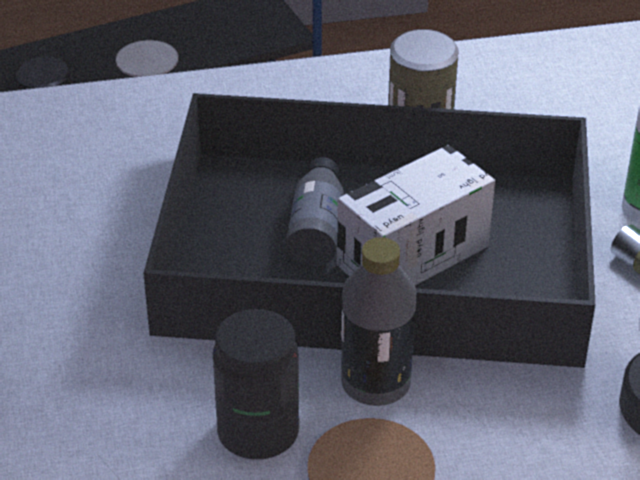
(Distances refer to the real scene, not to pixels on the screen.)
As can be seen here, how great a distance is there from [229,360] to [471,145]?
1.411 feet

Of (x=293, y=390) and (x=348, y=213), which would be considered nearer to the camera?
(x=293, y=390)

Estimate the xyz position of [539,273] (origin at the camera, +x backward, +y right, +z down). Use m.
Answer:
(-1.402, 0.201, 0.031)

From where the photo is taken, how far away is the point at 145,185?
150.0cm

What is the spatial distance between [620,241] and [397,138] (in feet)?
0.795

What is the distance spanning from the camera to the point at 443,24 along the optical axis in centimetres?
304.7

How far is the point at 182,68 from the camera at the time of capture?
245.8 centimetres

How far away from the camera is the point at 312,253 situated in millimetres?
1398

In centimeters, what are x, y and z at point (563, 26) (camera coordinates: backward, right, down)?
(-304.3, 48.4, -42.5)

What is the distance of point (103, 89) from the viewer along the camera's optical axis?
1.619 meters

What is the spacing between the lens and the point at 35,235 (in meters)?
1.444

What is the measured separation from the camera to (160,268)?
4.423 feet

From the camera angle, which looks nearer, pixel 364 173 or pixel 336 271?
pixel 336 271

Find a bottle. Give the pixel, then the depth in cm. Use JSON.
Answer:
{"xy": [378, 326], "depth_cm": 122.1}

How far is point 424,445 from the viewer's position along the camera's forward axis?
4.085ft

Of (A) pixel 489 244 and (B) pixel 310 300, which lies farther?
(A) pixel 489 244

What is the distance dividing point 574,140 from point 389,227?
252mm

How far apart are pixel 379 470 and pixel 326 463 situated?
0.141 feet
